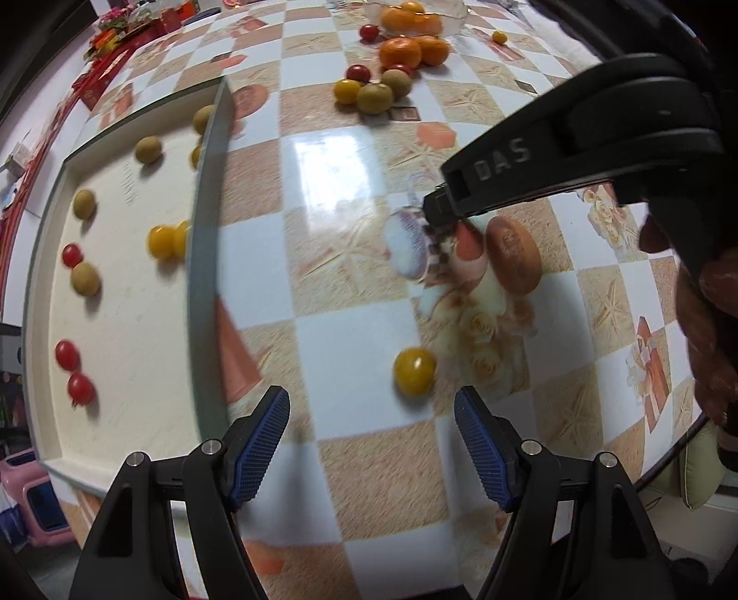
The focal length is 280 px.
**Question:** At which pixel can you see a yellow cherry tomato, and how far away, in centimetres?
**Answer:** <413, 371>, 13.1 cm

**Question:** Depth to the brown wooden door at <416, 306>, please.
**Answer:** no brown wooden door in view

**Question:** Find out if the spot at pixel <323, 303> is farther than 20 cm from the camera
True or false?
**Answer:** false

